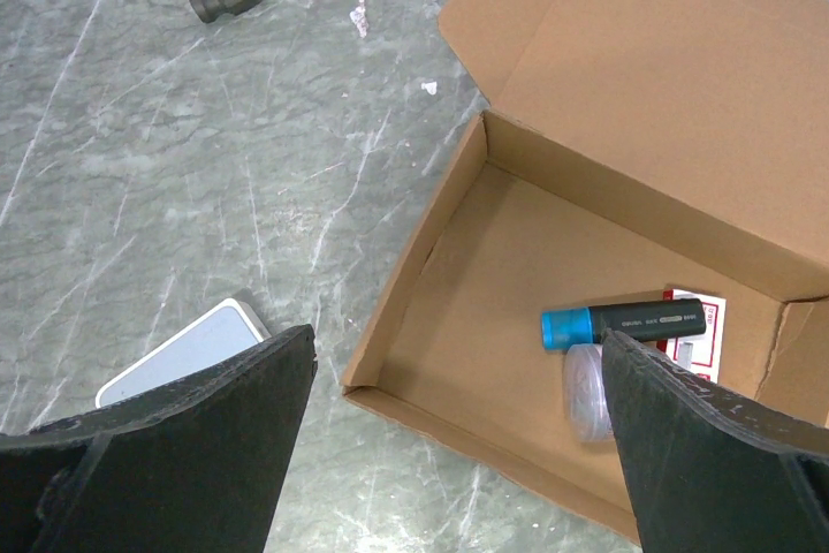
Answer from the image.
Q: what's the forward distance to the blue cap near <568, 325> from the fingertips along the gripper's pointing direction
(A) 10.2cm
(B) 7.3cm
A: (A)
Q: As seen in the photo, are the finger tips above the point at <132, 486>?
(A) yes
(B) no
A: (A)
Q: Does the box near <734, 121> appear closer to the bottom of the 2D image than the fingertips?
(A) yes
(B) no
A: (B)
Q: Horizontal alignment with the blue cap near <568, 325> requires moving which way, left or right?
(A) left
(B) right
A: (B)
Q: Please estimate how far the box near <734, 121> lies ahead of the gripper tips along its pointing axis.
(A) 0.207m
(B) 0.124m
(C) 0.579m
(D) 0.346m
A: (A)
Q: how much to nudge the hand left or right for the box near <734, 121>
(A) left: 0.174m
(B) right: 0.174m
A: (B)
